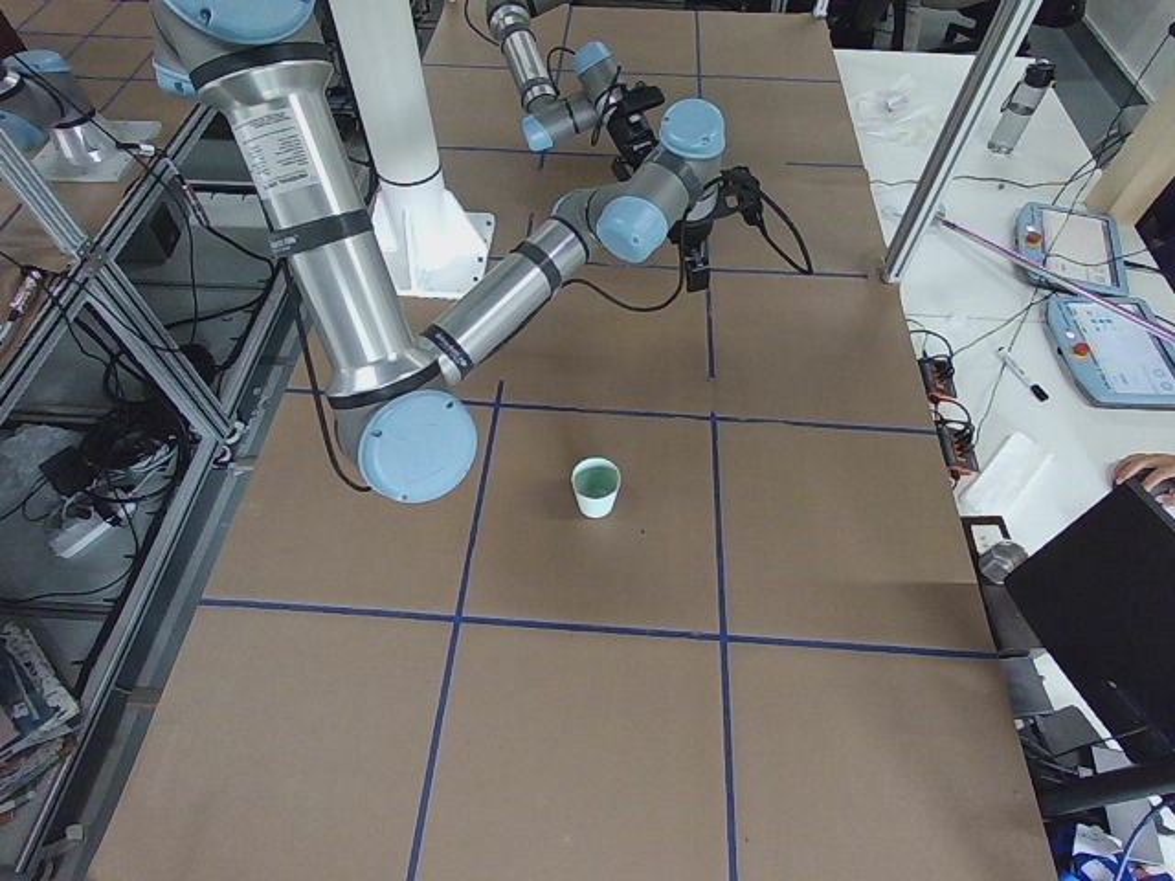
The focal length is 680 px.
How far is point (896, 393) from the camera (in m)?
1.27
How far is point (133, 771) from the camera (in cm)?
90.9
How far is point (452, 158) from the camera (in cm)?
169.9
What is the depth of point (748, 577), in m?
1.06
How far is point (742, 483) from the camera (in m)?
1.16
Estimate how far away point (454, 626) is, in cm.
102.1
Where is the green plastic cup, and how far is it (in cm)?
(595, 479), 112.5 cm
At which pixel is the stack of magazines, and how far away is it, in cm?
(41, 718), 152.0 cm
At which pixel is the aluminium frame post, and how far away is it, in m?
(1005, 33), 1.020 m
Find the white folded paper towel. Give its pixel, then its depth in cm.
(1007, 485), 126.2 cm
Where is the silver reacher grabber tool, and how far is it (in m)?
(1157, 325), 1.499 m
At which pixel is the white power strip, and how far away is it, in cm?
(67, 542), 186.7 cm
